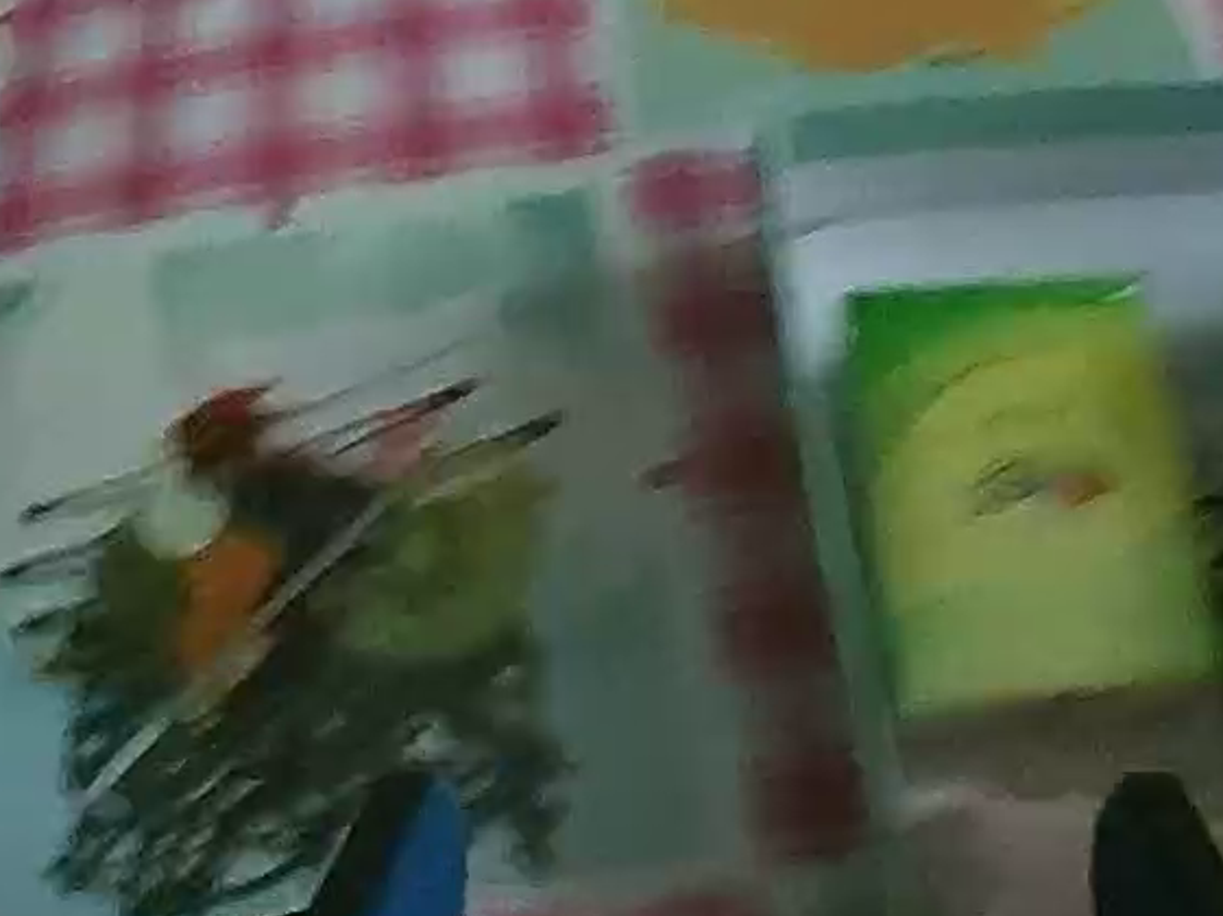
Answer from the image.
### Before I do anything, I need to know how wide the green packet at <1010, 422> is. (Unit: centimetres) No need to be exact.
Roughly 5 cm.

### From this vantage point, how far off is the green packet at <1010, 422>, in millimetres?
Roughly 183 mm.

